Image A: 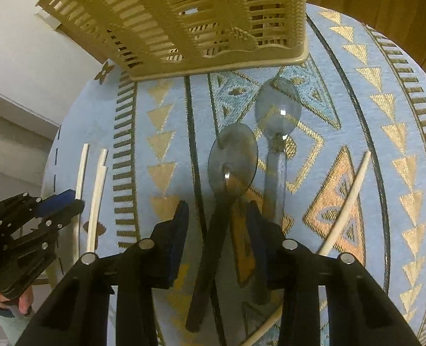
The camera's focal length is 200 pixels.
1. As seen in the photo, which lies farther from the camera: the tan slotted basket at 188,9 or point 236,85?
Point 236,85
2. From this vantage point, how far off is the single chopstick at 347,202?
106 millimeters
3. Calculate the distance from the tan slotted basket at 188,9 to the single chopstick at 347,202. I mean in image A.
161 millimeters
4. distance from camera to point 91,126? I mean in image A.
203 millimeters
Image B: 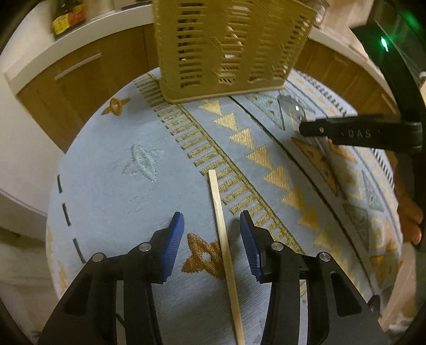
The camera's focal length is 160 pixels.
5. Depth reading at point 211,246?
121 millimeters
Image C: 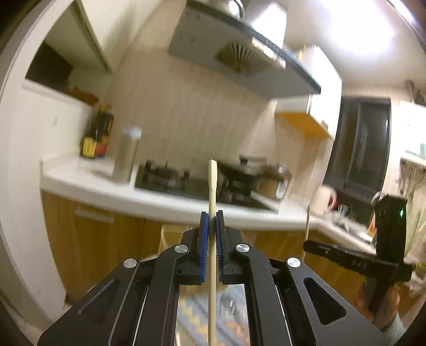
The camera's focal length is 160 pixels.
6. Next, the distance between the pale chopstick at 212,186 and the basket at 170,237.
218 millimeters
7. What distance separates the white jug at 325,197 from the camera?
1017 millimeters
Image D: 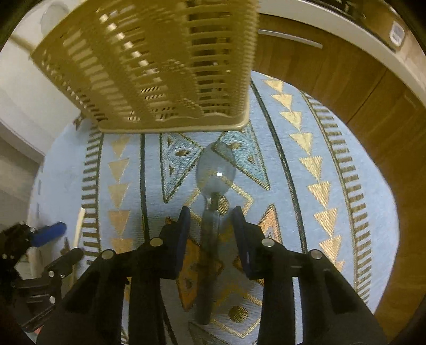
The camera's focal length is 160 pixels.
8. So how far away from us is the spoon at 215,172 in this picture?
140 millimeters
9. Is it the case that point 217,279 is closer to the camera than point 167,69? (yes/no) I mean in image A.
Yes
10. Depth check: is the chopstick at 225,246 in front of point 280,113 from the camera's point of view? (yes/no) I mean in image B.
Yes
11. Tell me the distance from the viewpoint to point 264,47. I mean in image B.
133 millimeters
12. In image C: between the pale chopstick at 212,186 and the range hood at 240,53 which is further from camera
The range hood
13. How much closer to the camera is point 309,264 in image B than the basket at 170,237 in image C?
240 millimeters
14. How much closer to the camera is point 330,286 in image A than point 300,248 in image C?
872 millimeters
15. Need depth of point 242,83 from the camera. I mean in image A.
144 millimeters
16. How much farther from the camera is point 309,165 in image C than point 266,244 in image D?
1328 millimeters
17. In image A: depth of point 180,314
130 millimeters
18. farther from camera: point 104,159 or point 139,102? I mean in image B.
Point 139,102
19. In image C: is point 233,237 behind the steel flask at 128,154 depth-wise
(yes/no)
No
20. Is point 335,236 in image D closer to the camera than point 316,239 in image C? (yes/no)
Yes
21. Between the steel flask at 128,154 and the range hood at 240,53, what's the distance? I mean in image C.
782 millimeters
